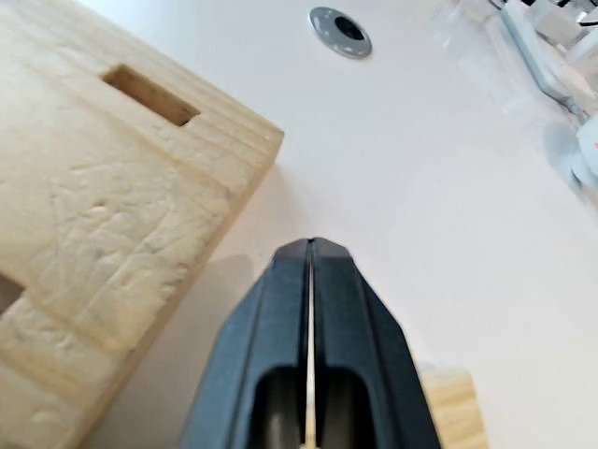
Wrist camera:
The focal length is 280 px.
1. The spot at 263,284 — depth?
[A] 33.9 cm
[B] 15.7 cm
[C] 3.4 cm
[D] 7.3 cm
D
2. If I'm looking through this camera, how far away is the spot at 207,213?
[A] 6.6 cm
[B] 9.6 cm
B
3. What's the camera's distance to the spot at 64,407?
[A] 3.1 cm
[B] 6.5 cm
B
